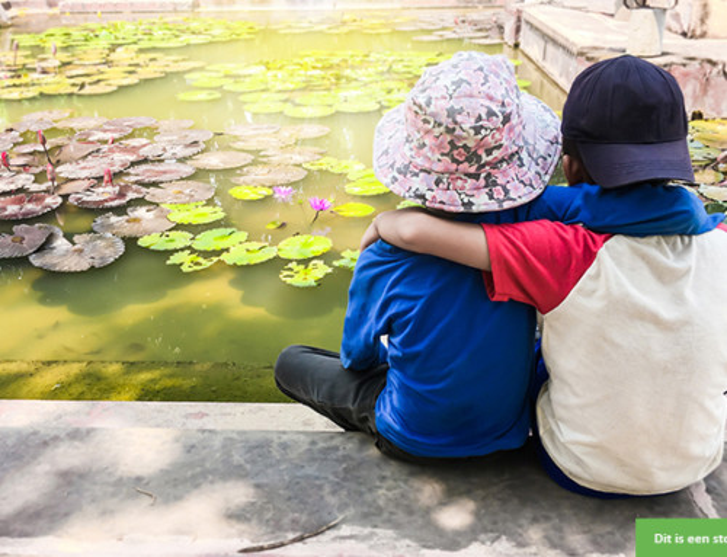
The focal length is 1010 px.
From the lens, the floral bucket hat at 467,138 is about 1.48 meters away.
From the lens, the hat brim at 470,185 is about 1.52 meters away.
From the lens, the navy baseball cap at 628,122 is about 1.46 meters away.
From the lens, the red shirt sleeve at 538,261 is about 1.49 meters away.
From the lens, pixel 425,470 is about 1.73 meters away.
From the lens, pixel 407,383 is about 1.68 meters away.
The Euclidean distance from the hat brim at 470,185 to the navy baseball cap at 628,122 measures 0.25 meters.
